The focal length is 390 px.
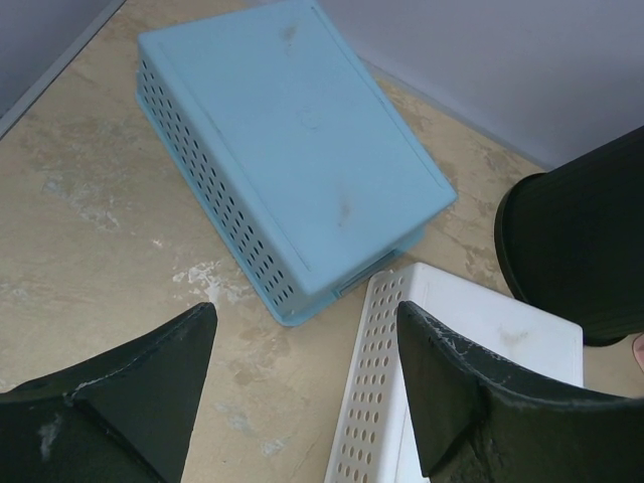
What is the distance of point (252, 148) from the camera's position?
1.062ft

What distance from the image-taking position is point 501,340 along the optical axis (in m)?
0.341

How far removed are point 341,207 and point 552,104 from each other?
36.6 cm

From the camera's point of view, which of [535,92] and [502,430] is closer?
[502,430]

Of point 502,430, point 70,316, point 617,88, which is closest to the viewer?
point 502,430

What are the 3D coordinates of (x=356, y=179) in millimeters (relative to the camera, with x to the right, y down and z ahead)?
(26, -58, 346)

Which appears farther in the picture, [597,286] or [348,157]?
[597,286]

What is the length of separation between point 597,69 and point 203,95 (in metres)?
0.445

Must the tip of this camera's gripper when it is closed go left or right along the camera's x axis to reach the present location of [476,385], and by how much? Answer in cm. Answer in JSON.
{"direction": "right", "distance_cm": 3.6}

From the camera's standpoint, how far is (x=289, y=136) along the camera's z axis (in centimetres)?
33.9

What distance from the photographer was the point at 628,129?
50.4 centimetres

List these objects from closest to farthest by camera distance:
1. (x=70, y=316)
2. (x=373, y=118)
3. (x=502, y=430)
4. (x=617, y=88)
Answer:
(x=502, y=430) → (x=70, y=316) → (x=373, y=118) → (x=617, y=88)

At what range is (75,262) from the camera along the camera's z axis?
0.329 meters

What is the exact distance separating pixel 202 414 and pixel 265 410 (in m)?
0.052

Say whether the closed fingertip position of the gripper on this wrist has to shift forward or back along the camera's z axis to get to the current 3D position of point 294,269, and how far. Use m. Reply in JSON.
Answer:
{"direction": "forward", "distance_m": 0.153}

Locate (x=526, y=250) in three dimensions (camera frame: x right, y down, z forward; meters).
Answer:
(0.232, 0.006, 0.451)

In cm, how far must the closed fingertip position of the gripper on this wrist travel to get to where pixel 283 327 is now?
22.9

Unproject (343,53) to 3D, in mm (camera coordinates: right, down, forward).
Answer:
(17, -191, 389)

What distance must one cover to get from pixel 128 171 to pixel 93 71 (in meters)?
0.117

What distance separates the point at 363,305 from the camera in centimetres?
39.9

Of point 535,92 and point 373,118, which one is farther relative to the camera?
point 535,92

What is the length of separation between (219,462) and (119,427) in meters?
0.282

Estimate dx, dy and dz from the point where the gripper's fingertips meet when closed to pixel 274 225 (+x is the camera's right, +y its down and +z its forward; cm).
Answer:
(-3.3, -4.0, 16.0)

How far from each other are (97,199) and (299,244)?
196 mm

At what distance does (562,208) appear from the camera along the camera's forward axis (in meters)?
0.418

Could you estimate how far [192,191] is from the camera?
0.382 m

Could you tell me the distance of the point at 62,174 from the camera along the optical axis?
0.349 meters
